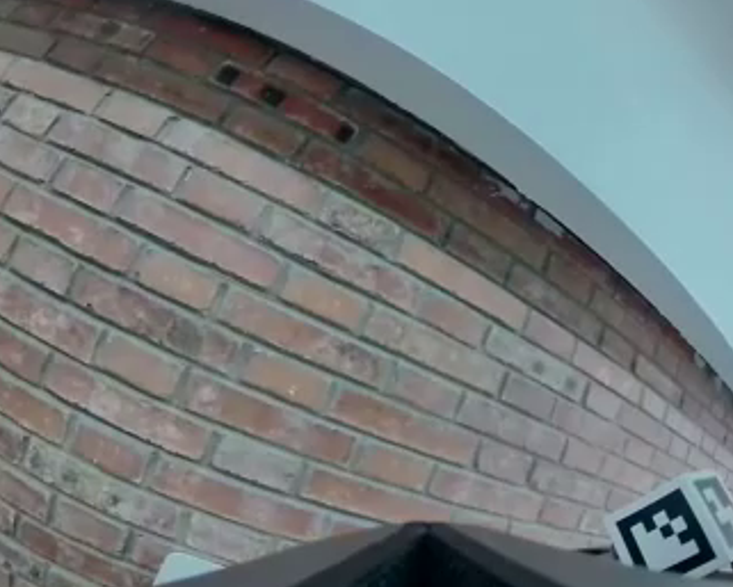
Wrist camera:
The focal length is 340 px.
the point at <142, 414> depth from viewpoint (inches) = 15.0
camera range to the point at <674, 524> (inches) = 4.9
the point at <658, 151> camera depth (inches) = 18.4
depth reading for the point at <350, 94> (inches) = 19.9
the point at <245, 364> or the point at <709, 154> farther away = point at <709, 154>
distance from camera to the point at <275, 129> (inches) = 18.7
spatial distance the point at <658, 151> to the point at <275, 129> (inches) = 24.4
